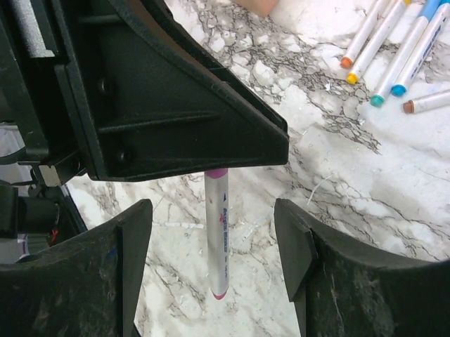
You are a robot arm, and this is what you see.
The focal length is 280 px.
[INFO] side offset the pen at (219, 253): 2 mm right.
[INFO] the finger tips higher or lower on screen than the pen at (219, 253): Higher.
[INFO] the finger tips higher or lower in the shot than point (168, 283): Higher.
